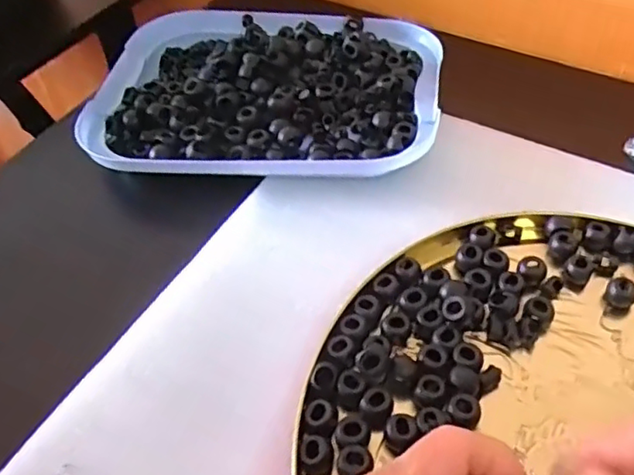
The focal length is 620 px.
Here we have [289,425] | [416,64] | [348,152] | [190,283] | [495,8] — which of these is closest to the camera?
[289,425]

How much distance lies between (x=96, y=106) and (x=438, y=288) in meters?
0.278

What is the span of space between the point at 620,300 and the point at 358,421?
0.171 meters

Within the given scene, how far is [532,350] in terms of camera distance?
34.4 cm

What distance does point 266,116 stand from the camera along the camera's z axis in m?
0.439

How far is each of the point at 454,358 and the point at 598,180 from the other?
0.197 metres

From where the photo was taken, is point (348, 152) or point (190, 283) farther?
point (348, 152)

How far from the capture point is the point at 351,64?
0.467 m

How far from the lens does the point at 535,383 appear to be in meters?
0.329

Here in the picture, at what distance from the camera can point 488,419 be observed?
1.034ft

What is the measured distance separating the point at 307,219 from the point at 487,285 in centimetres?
12.9

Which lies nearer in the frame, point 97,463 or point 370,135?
point 97,463

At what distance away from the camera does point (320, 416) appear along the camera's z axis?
313mm

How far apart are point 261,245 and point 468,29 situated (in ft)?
0.977

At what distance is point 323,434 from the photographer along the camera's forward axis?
30.9 centimetres

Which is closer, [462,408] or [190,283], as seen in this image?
[462,408]

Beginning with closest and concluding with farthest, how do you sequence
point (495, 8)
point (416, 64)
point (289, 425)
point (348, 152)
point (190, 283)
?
1. point (289, 425)
2. point (190, 283)
3. point (348, 152)
4. point (416, 64)
5. point (495, 8)

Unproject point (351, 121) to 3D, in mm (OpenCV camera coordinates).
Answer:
(26, -84, 443)

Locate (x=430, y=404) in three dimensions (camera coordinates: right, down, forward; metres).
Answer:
(0.059, 0.086, 0.316)

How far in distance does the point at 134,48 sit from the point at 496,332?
1.133 ft

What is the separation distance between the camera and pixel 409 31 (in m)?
0.491

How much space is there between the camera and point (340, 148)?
42.5 centimetres

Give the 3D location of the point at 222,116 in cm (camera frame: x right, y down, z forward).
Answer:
(-6.5, -8.4, 43.5)
